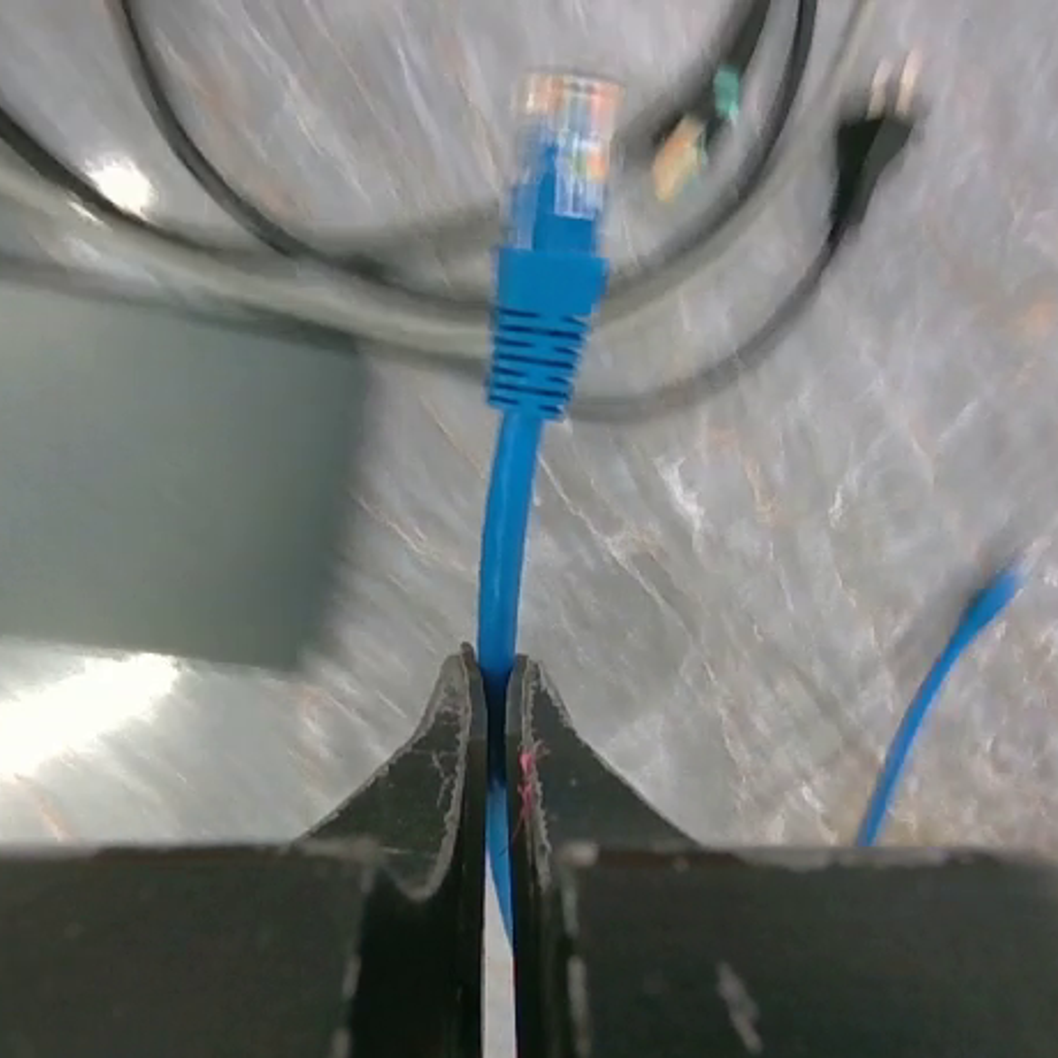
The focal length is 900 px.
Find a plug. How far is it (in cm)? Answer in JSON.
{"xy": [872, 136], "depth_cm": 30.2}
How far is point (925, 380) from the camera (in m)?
0.337
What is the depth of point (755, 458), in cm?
32.4
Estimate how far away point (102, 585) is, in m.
0.277
